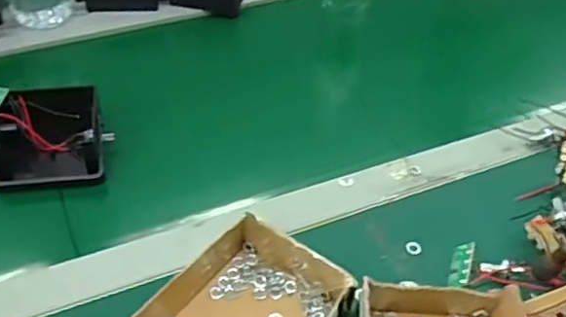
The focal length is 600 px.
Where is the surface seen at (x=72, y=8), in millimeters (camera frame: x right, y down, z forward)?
(-236, -166, 691)

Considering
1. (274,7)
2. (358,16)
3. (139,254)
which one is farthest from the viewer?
(358,16)

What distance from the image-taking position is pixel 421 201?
1.693 ft

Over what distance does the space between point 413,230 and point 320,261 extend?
108mm

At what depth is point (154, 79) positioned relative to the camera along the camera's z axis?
2.461 ft

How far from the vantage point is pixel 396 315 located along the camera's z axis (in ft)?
1.389

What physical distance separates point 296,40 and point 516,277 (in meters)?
0.463

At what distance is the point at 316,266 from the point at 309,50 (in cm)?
46.8

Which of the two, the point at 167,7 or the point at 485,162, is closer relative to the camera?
the point at 485,162

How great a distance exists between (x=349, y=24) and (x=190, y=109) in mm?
260

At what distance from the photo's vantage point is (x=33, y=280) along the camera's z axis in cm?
44.4

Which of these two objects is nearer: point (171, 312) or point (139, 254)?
point (171, 312)

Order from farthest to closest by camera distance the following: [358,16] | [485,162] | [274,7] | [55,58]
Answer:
1. [358,16]
2. [274,7]
3. [55,58]
4. [485,162]

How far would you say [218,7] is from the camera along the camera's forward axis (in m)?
0.713

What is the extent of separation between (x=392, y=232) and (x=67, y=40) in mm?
413

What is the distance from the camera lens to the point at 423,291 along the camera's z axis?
0.416 metres

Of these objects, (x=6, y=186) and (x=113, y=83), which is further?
(x=113, y=83)

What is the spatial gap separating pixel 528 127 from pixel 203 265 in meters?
0.342

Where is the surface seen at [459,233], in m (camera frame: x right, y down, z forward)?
(0.143, 0.062, 0.489)

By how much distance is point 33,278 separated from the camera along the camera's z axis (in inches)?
17.48

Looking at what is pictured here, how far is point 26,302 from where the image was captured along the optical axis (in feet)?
1.392

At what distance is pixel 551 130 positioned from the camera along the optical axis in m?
0.576

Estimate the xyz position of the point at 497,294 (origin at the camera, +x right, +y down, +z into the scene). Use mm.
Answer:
(146, 93, 406)
